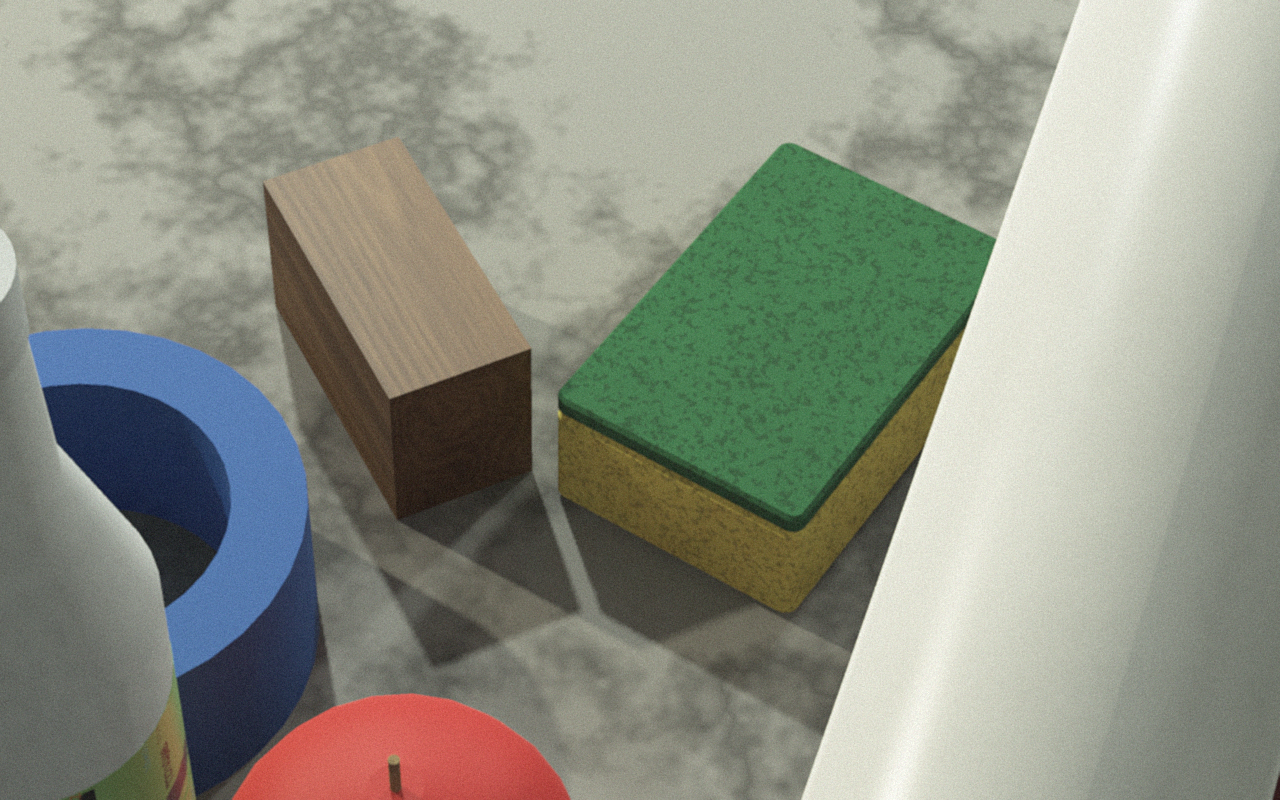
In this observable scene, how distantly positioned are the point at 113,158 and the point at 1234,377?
472 millimetres

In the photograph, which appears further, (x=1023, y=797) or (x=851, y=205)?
(x=851, y=205)

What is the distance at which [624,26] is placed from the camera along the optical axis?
2.916 ft

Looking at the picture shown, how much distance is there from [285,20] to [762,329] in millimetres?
204

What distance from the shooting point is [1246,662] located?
427 millimetres

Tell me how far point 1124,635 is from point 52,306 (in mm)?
456

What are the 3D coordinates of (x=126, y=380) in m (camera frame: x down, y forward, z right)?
(-0.005, 0.735, -0.122)

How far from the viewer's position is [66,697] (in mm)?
562

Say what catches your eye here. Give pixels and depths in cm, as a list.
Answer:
- block (400,327): 74.9 cm

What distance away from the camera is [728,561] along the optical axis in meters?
0.750

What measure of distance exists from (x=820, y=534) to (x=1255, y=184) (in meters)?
0.294

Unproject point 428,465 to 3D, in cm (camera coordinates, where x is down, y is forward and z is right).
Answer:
(1.6, 76.0, -5.2)

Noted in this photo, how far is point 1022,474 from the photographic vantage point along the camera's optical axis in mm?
436

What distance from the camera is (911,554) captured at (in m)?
0.442

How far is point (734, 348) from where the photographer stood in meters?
0.758

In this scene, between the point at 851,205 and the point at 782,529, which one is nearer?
the point at 782,529

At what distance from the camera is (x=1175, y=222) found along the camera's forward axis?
0.455 metres
